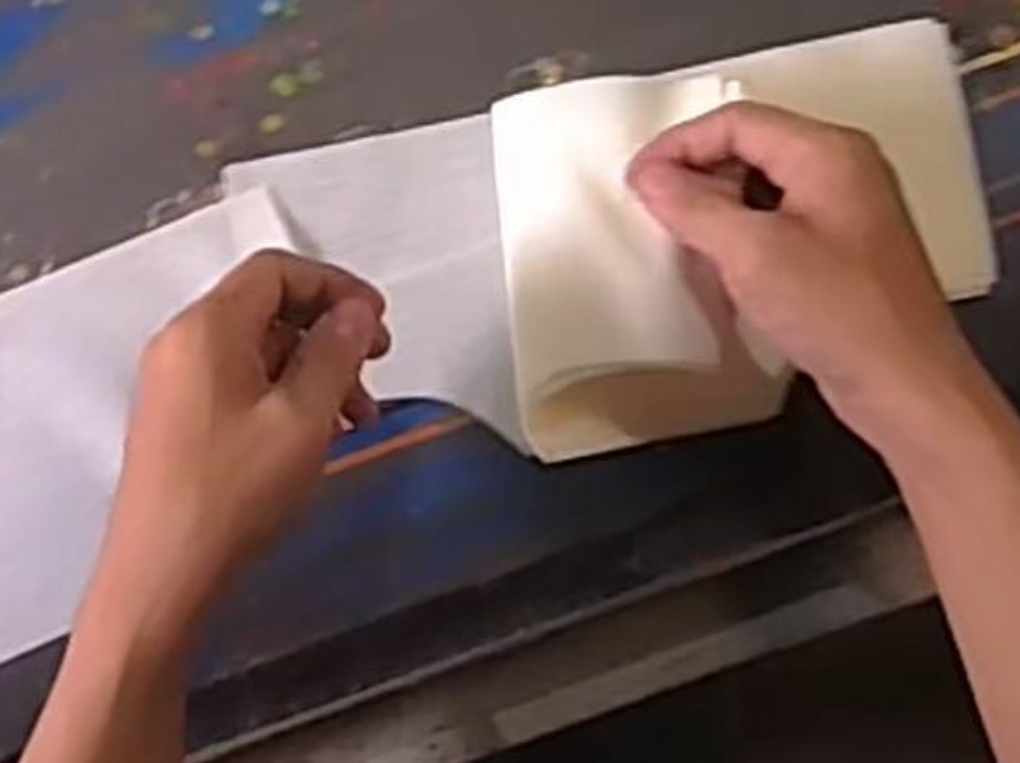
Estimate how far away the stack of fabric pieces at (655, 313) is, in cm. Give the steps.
Edge pixels: (504, 292), (986, 195)
True size ≈ 18.2 cm
Size in the image = √((986 - 504)² + (292 - 195)²) = 492 px
Focal length ≈ 1450 px
Depth = focal length × true size / size in the image = 1450 × 18.2 / 492 = 53.6 cm
